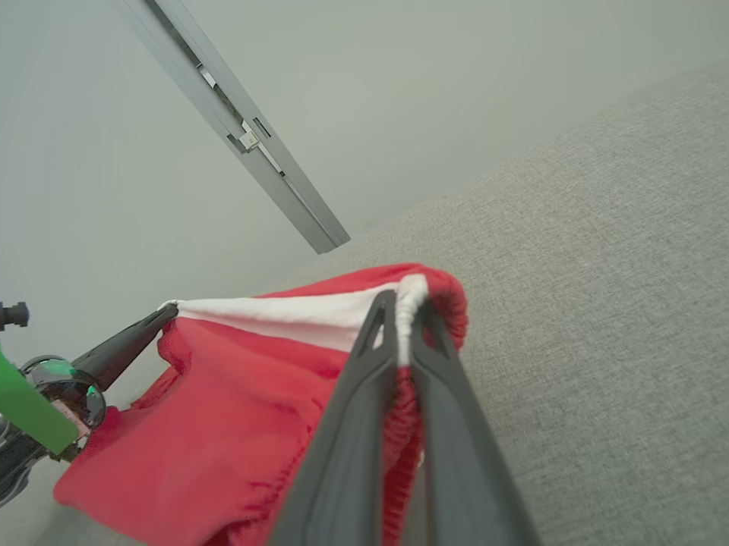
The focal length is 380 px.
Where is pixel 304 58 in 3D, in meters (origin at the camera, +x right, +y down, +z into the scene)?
(-0.087, -0.314, 0.549)

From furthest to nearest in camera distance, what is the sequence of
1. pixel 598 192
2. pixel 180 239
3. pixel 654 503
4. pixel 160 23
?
1. pixel 180 239
2. pixel 160 23
3. pixel 598 192
4. pixel 654 503

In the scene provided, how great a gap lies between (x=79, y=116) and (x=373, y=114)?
0.46 m

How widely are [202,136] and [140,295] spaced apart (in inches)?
14.78

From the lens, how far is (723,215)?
0.17 metres

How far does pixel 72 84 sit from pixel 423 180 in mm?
561

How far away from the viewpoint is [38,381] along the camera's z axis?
0.866 ft

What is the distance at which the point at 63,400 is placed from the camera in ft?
0.89

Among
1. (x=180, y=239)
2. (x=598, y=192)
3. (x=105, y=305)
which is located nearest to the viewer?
(x=598, y=192)

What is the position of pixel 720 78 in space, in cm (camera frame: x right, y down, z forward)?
(27.3, -15.0, 25.8)

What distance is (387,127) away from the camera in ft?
1.97

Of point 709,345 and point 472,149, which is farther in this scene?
point 472,149

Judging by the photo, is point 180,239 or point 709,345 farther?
point 180,239

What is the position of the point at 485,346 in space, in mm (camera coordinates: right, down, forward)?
(62, 38, 186)

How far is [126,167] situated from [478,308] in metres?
0.67

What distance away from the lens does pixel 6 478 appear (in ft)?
0.81

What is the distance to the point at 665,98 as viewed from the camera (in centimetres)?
27.5

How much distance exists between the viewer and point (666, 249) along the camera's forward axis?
172mm

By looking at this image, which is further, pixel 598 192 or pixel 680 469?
pixel 598 192

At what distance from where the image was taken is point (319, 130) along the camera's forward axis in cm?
60.6

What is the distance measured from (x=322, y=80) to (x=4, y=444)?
53.9 centimetres

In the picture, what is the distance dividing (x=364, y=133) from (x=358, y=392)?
1.933 feet

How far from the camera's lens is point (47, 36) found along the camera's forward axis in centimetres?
53.9
